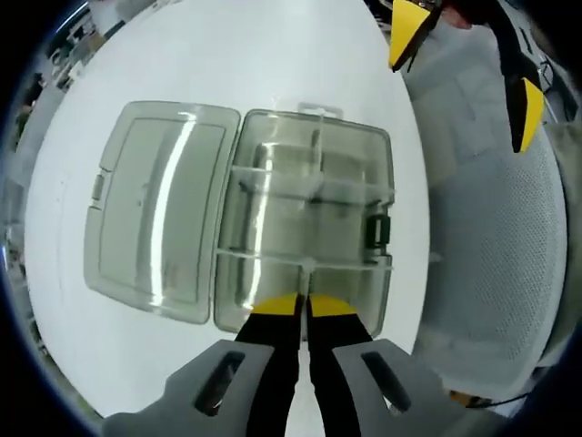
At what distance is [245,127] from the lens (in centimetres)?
13.2

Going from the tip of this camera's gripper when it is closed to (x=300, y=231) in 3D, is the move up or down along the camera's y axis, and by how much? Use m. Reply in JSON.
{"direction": "up", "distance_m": 0.034}

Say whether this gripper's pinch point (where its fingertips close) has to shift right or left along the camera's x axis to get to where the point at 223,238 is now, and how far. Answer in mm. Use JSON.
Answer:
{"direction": "left", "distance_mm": 47}

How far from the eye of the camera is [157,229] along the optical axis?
113 mm

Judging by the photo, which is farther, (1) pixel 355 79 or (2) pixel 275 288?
(1) pixel 355 79

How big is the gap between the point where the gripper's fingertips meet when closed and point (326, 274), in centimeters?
4.4

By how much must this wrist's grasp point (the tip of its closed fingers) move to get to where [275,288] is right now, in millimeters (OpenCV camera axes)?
(-18, 14, 31)

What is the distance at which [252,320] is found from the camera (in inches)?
3.01

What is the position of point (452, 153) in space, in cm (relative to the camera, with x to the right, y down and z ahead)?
(20.2, -7.7, 18.7)

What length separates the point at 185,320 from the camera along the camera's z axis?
10.2cm

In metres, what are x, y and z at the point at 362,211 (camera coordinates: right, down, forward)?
(0.059, 0.000, 0.175)

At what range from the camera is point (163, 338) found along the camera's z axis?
0.437 feet

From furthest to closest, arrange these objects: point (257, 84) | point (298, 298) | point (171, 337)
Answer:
point (257, 84) → point (171, 337) → point (298, 298)

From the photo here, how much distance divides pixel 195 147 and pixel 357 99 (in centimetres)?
19.0

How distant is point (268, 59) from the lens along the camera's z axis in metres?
0.204

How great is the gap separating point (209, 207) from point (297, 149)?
0.097 m

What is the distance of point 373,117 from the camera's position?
198 mm

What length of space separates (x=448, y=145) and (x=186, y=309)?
13.05 inches

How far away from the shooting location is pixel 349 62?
0.708 feet

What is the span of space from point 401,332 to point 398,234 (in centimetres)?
10.9

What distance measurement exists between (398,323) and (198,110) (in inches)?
10.87

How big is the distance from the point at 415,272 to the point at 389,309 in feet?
0.153

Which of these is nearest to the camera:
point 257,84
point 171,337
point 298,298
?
point 298,298

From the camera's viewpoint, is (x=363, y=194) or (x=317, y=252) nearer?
(x=363, y=194)

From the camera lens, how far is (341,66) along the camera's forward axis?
21.2 cm

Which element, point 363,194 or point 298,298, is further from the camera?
point 363,194

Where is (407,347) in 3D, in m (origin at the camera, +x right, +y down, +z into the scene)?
(0.123, 0.154, 0.153)
